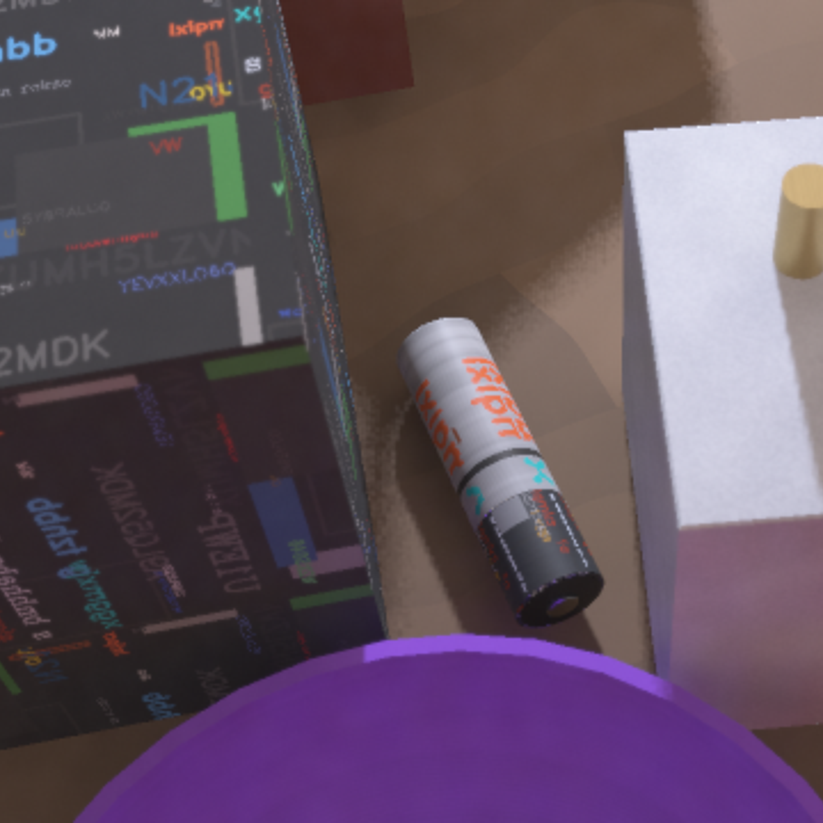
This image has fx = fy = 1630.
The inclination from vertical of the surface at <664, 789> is 40 deg.
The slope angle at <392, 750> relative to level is 49 deg.
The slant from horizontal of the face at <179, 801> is 63 deg.
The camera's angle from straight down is 34 deg.
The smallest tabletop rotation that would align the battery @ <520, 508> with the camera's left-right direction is 69 deg.
